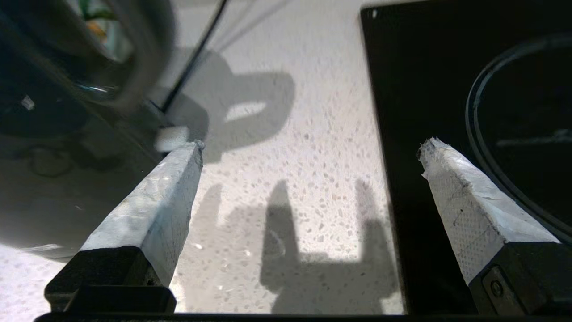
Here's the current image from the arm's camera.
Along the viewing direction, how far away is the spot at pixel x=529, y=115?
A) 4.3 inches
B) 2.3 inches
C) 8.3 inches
C) 8.3 inches
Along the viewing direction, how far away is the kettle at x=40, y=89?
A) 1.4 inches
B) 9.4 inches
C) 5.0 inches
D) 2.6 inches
C) 5.0 inches
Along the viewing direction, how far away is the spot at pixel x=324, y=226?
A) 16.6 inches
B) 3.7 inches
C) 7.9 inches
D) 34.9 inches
C) 7.9 inches
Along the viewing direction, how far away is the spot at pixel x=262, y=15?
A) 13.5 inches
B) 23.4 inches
A) 13.5 inches
